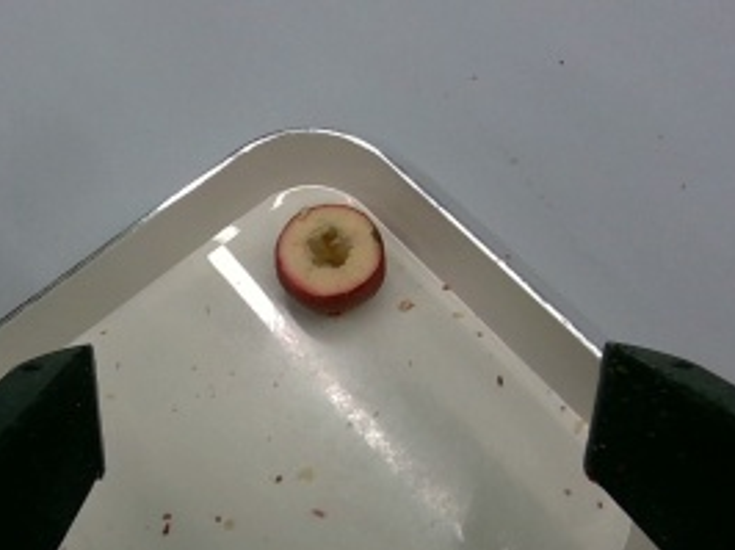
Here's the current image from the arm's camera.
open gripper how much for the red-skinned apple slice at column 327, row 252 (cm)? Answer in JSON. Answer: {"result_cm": 2.8}
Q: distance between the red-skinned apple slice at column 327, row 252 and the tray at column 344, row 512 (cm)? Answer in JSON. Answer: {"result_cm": 6.7}
